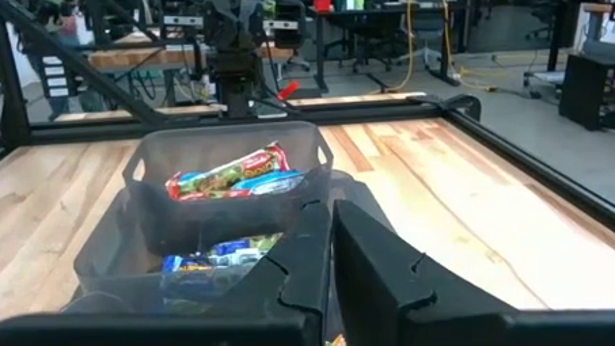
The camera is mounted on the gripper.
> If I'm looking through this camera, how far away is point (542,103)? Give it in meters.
I'd say 3.906 m.
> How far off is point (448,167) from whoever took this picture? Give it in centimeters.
Depth: 59.5 cm.
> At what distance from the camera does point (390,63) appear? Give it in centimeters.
That's 525.9 cm.
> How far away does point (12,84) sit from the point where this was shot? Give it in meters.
About 0.669 m from the camera.
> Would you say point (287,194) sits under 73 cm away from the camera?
Yes.
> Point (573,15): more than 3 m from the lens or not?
Yes.
